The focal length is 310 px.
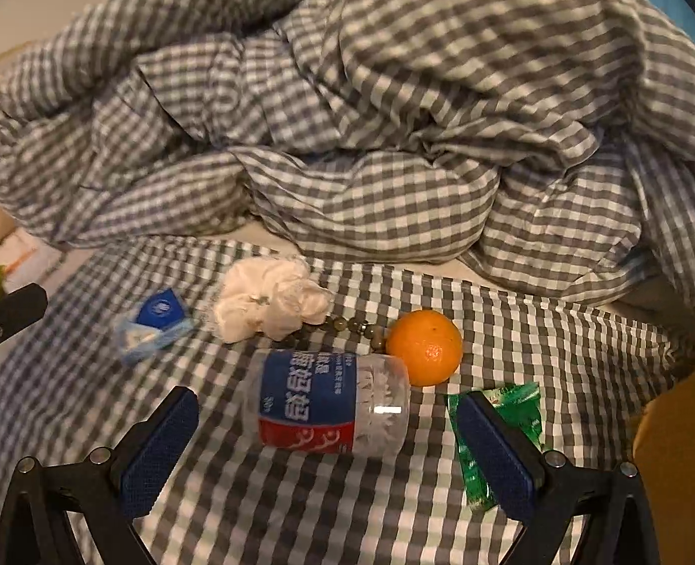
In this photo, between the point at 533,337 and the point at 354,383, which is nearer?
the point at 354,383

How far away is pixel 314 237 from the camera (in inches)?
11.84

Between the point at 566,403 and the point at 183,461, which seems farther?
the point at 566,403

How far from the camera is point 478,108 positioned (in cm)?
20.6

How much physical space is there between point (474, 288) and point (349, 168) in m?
0.164

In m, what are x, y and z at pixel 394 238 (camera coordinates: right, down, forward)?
(0.042, -0.040, 0.279)

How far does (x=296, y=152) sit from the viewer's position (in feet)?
0.977

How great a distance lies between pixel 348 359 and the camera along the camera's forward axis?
0.168 metres

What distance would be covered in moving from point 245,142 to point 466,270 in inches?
10.62

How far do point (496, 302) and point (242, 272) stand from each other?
219 mm

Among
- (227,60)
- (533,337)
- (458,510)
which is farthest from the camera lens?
(227,60)

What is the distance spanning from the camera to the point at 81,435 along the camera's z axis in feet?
0.492

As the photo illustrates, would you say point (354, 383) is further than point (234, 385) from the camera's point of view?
No

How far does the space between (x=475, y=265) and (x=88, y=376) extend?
38.9 cm

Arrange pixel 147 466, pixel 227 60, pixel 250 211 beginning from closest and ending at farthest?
pixel 147 466 < pixel 227 60 < pixel 250 211

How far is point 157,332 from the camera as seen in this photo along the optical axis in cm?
21.6

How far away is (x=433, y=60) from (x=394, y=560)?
0.330 m

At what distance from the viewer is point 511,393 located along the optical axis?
0.184 metres

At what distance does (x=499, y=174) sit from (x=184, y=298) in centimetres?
32.1

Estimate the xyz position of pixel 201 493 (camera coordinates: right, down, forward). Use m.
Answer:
(-0.087, 0.127, 0.142)

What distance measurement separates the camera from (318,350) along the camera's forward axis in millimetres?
234

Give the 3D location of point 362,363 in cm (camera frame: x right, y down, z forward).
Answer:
(0.8, 4.4, 16.4)

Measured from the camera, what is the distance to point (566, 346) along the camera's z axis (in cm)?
22.7
